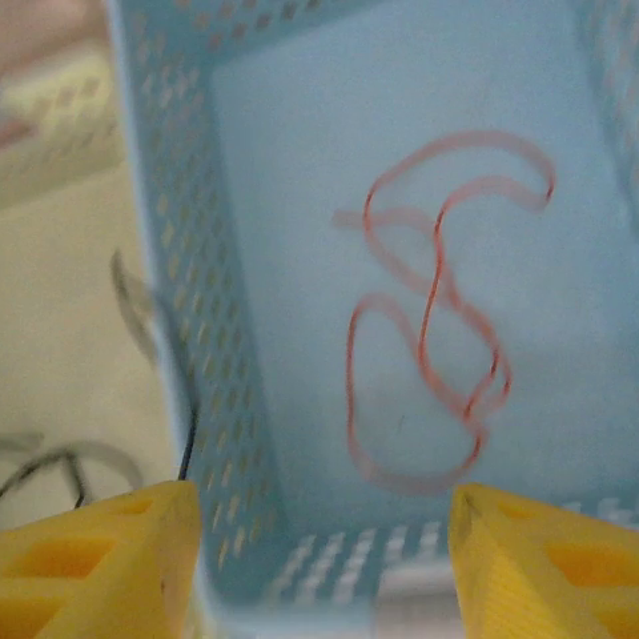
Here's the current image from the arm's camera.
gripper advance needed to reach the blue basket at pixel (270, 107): 24.3 centimetres
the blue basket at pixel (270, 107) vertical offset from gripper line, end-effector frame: Up: 4.7 centimetres
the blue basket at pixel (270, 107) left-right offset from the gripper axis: Left: 2.9 centimetres
